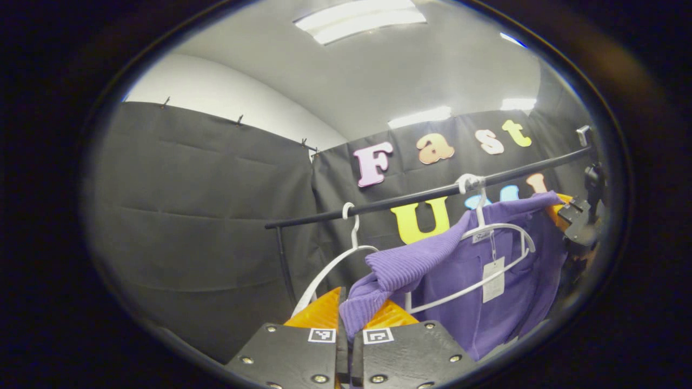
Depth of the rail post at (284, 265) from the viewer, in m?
0.407m

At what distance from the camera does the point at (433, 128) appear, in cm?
99.4cm

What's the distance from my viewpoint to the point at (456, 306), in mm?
150mm

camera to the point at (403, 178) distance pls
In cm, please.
100.4cm

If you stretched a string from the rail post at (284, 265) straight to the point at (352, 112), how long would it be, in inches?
101.1in

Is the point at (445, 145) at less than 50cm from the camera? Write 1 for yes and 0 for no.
0

